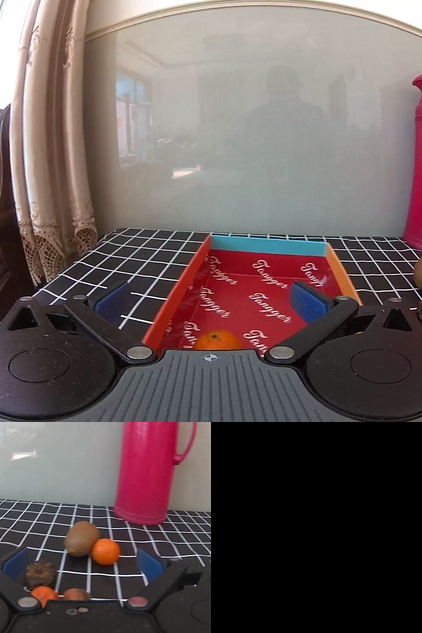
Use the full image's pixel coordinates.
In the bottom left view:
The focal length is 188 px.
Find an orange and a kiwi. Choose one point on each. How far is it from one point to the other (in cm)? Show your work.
Orange: pixel (105, 551), depth ≈ 25.2 cm
Kiwi: pixel (82, 542), depth ≈ 26.2 cm
Gap in the image plane ≈ 3.4 cm
Depth gap = 26.2 − 25.2 = 1.0 cm
Straight-line distance = √(gap in the image plane² + depth gap²) = √(3.4² + 1.0²) = 3.5 cm
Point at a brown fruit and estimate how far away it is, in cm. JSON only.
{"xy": [75, 594], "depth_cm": 17.2}
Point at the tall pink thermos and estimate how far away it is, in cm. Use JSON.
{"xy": [150, 446], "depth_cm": 35.1}
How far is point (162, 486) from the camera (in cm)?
37.5
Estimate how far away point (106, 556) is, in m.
0.251
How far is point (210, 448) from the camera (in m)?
0.444
